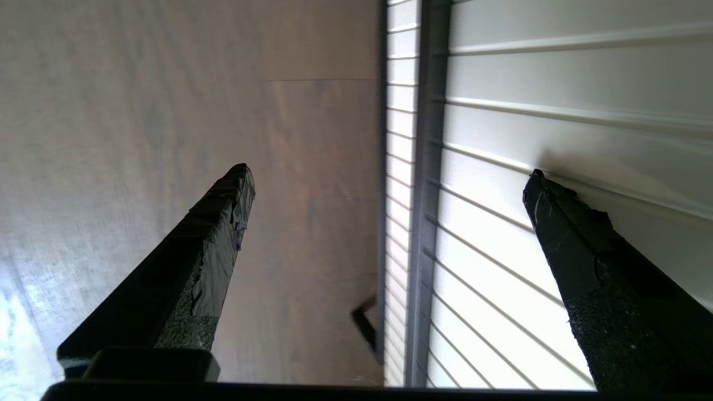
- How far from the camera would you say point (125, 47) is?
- about 33.2 centimeters
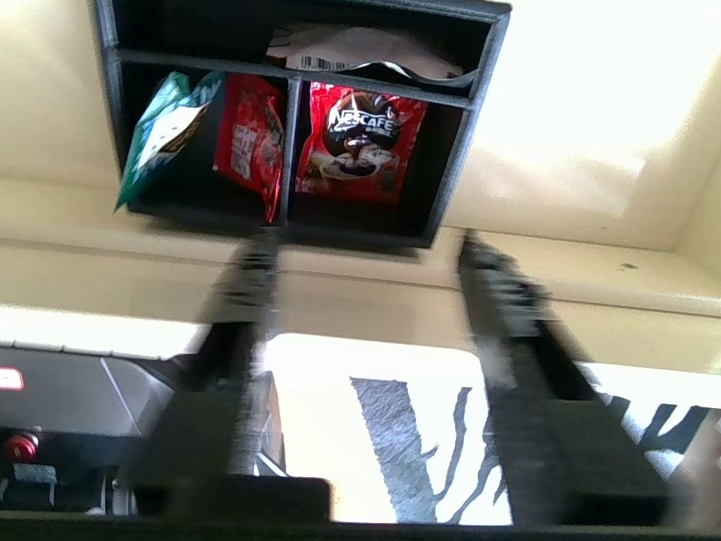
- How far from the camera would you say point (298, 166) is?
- about 27.8 centimeters
